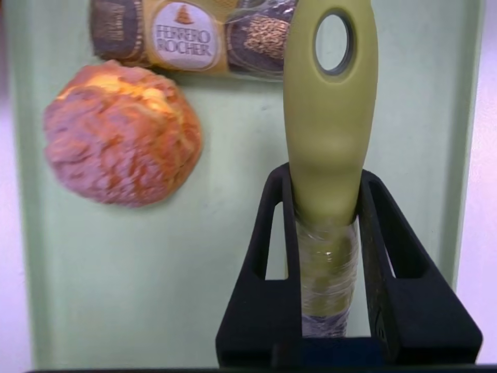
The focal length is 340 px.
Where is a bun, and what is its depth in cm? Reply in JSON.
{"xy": [121, 134], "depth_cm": 15.1}
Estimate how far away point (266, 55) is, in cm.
16.3
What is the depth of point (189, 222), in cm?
21.0
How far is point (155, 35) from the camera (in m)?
0.163
